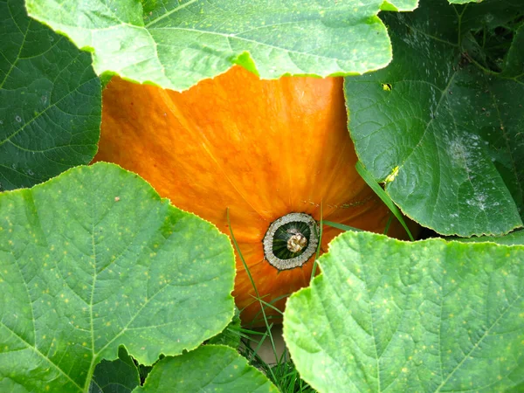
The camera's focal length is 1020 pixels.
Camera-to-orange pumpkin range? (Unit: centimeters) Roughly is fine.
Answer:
94 cm
